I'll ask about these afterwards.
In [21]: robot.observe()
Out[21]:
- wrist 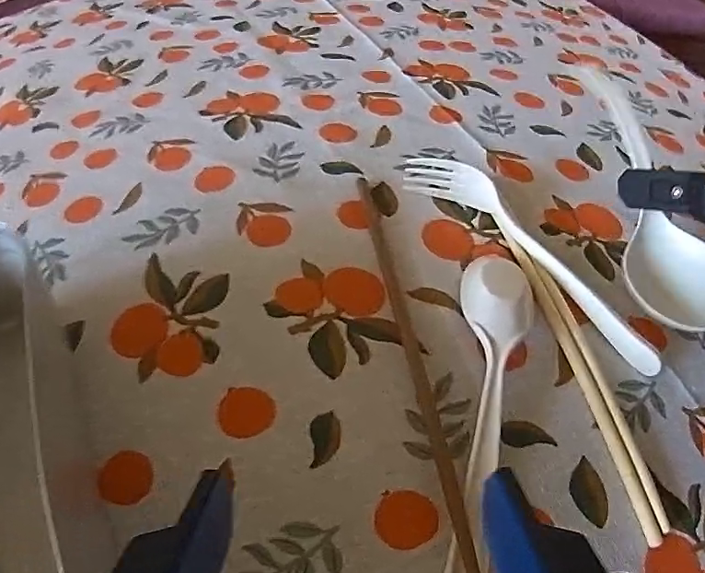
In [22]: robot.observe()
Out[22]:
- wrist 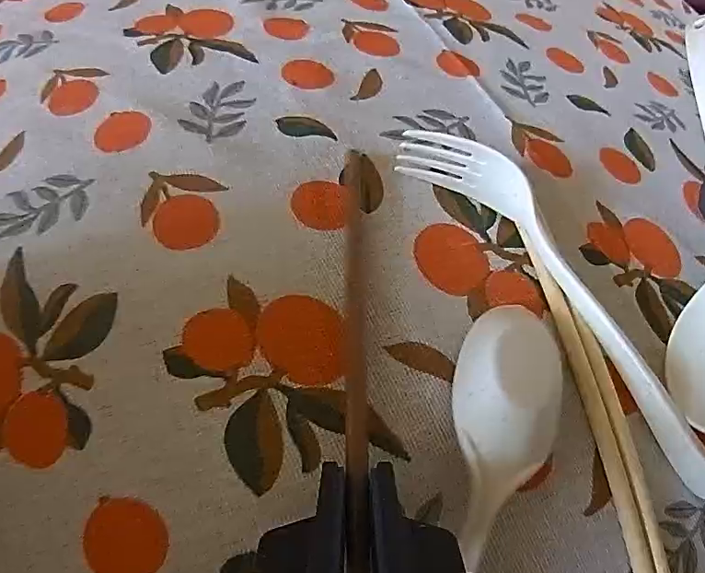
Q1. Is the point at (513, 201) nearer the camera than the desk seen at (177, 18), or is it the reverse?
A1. the point at (513, 201)

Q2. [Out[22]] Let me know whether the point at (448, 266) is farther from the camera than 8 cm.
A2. yes

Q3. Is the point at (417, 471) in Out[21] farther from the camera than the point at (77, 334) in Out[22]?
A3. yes

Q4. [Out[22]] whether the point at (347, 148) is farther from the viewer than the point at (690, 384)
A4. yes

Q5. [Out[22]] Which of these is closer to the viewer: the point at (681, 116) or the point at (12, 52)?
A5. the point at (12, 52)

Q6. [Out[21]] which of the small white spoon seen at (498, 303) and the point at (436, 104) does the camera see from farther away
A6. the point at (436, 104)

